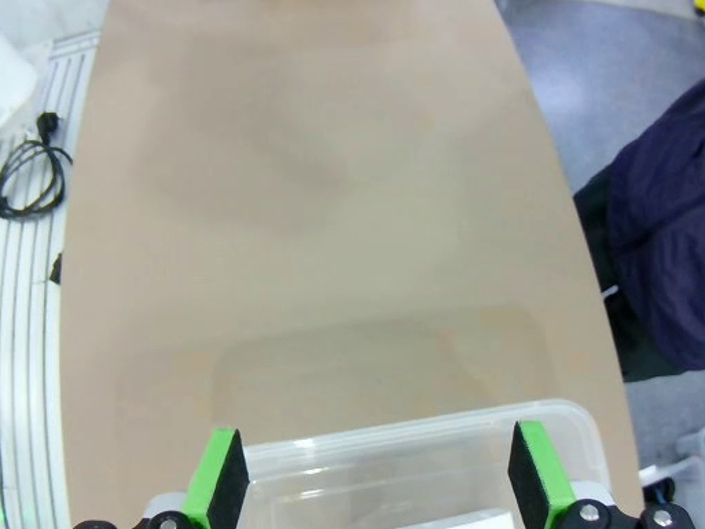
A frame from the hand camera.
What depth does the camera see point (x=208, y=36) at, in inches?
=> 25.0 in
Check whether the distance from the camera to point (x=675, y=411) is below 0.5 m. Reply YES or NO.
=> NO
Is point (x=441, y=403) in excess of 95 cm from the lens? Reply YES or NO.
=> NO
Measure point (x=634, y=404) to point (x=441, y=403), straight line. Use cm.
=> 117.1 cm
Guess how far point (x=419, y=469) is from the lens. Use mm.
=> 444 mm
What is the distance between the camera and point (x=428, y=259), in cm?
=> 51.9 cm
